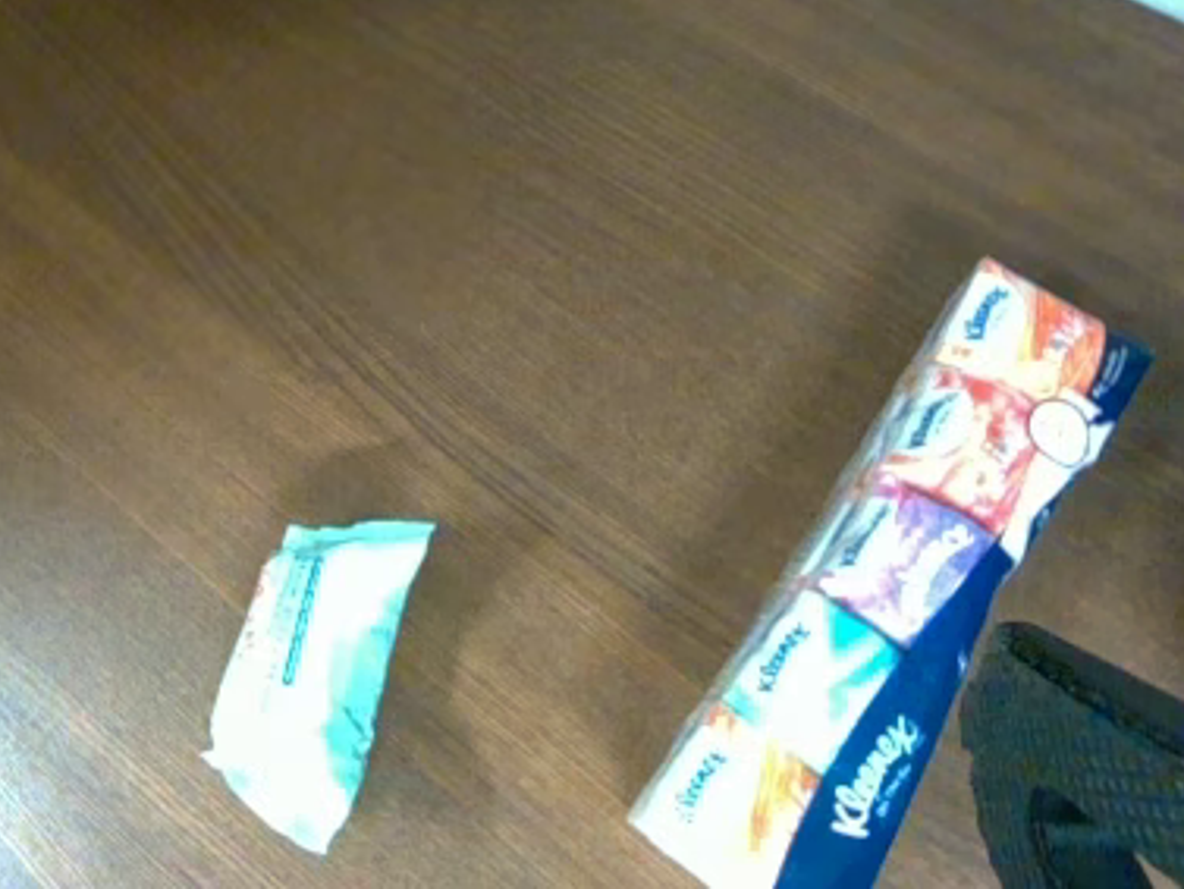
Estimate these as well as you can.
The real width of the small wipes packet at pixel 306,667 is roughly 59 mm.
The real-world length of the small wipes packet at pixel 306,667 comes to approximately 112 mm.
